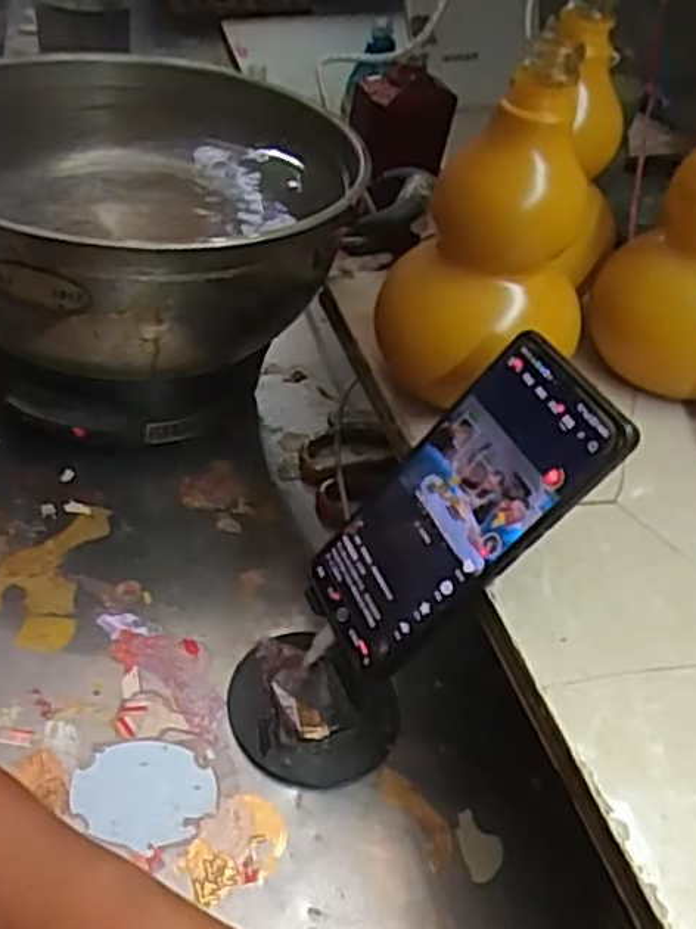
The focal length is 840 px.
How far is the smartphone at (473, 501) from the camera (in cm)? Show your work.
Opposite edges: (590, 382), (334, 638)
Physical size across the view ≈ 16.3 cm
Apparent size = sqrt((590 - 334)^2 + (638 - 382)^2) = 362 px
Depth = focal length * physical size / apparent size = 840 * 16.3 / 362 = 37.8 cm
